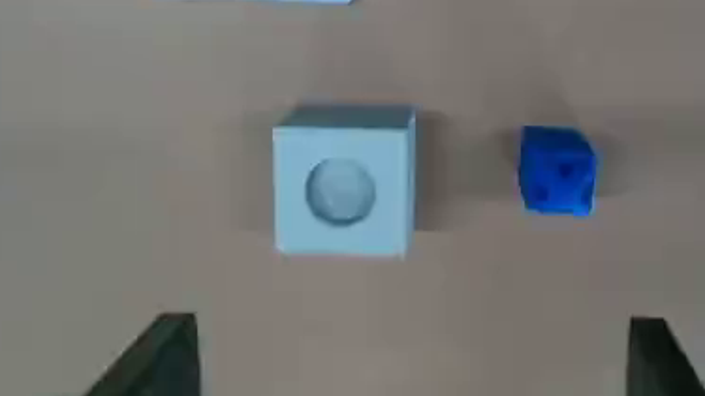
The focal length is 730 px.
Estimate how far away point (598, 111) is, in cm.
56.4
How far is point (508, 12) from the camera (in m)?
0.551
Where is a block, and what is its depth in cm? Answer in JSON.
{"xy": [343, 156], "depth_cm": 49.1}
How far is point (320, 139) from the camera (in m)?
0.490
